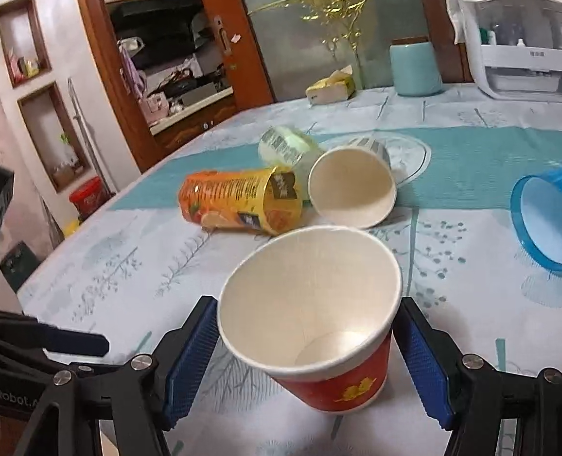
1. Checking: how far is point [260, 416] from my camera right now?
143 millimeters.
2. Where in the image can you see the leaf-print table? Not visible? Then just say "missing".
[538, 332]
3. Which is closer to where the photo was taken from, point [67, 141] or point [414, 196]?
Point [414, 196].
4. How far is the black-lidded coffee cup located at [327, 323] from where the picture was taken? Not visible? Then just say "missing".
missing
